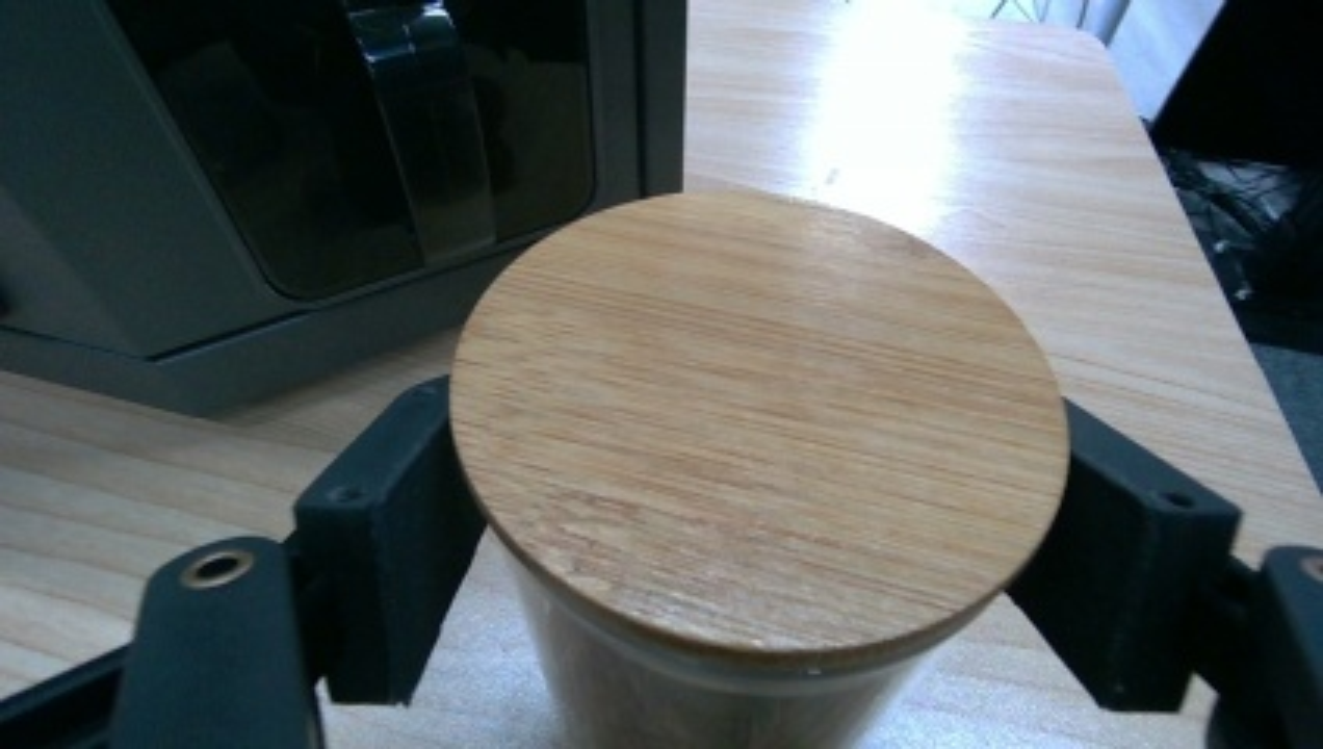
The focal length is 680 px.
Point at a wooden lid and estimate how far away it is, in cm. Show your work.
Position in the image: (759, 422)
Edge pixels: (454, 369), (1059, 490)
Size in the image = √((1059 - 454)² + (490 - 369)²) = 617 px
Actual size ≈ 6.2 cm
Distance = focal length · actual size / size in the image = 680 · 6.2 / 617 = 6.8 cm
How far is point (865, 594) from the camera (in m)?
0.057
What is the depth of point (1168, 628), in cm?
6.8
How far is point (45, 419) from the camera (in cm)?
18.1
